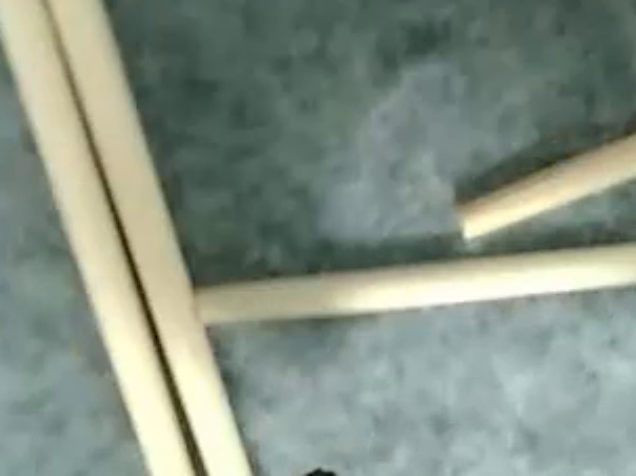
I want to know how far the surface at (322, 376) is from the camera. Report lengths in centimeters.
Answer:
14.6 cm
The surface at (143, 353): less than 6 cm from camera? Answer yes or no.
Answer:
No
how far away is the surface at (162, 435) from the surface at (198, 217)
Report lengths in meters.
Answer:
0.035 m
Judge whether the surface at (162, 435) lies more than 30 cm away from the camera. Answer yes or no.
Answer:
No
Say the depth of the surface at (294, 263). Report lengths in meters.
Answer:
0.142 m
